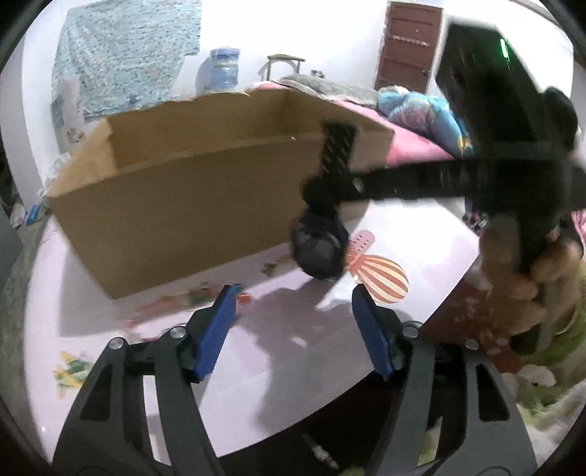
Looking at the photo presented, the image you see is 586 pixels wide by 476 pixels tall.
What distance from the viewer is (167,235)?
151 millimetres

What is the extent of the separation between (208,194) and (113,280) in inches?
4.61

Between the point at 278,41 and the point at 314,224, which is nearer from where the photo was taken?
the point at 314,224

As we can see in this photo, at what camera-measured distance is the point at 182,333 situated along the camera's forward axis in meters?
0.076

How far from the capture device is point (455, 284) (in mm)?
224

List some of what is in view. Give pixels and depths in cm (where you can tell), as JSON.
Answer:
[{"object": "watch", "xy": [321, 245], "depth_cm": 15.3}, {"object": "pink round table", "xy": [110, 330]}]

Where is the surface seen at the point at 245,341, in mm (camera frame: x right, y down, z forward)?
(-40, 85, 161)

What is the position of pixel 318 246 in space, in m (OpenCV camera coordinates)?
(0.016, 0.008, 0.154)

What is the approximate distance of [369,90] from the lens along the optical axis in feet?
2.779

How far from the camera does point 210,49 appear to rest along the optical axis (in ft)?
4.211

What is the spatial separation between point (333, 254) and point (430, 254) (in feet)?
0.593

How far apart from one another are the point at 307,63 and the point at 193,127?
2.246 metres

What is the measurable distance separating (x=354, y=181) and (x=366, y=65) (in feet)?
10.091

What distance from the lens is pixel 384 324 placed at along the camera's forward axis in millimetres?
86

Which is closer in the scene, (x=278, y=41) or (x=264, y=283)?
(x=264, y=283)

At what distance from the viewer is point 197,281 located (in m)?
0.192

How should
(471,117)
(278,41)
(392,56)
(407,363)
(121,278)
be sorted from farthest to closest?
1. (392,56)
2. (278,41)
3. (121,278)
4. (471,117)
5. (407,363)

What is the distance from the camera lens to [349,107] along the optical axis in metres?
0.694
